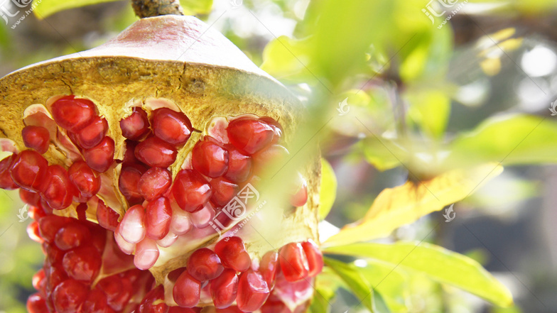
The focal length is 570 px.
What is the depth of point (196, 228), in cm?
13.9
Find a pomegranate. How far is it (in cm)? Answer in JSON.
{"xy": [155, 197], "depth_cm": 12.8}
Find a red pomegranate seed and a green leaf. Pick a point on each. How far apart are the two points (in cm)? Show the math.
Red pomegranate seed: pixel (249, 135), depth ≈ 12.5 cm
Green leaf: pixel (434, 266), depth ≈ 16.7 cm
Offset across the image ≈ 6.4 cm
Depth offset = 16.7 - 12.5 = 4.2 cm
Straight-line distance = √(offset across the image² + depth offset²) = √(6.4² + 4.2²) = 7.7 cm
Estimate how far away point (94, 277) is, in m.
0.151
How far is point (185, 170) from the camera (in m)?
0.131
